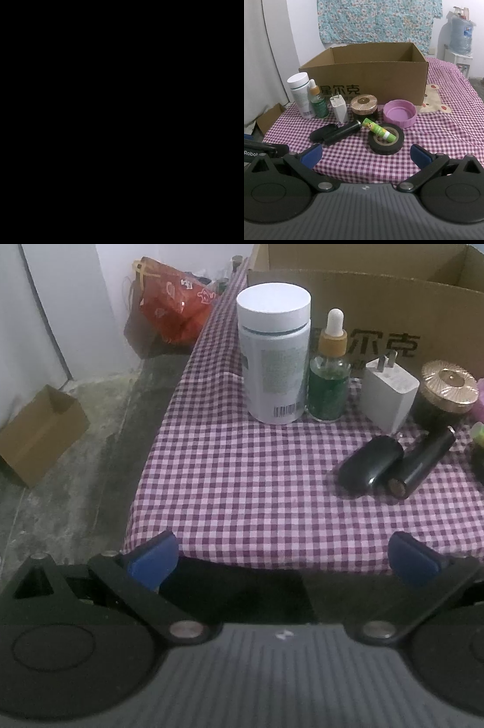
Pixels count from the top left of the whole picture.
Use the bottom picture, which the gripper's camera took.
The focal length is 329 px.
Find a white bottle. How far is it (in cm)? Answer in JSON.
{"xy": [274, 353], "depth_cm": 22.0}
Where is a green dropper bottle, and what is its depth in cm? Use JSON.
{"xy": [329, 370], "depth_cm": 24.2}
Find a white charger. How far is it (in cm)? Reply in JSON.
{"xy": [389, 396], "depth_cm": 25.1}
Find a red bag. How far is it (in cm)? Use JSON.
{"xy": [173, 300], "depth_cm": 92.6}
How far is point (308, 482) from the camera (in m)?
0.246
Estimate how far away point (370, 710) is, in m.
0.038
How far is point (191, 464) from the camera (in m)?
0.254
